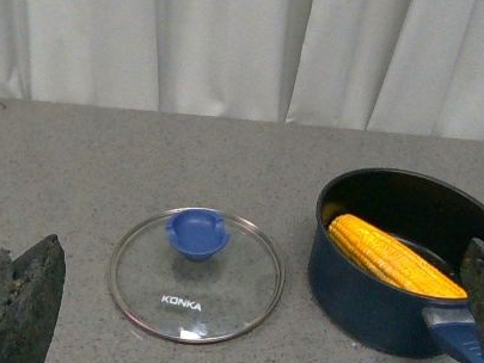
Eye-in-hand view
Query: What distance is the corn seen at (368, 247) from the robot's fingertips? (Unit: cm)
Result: 35.0 cm.
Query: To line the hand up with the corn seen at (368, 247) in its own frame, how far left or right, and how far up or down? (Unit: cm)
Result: Right 12.6 cm / down 20.8 cm.
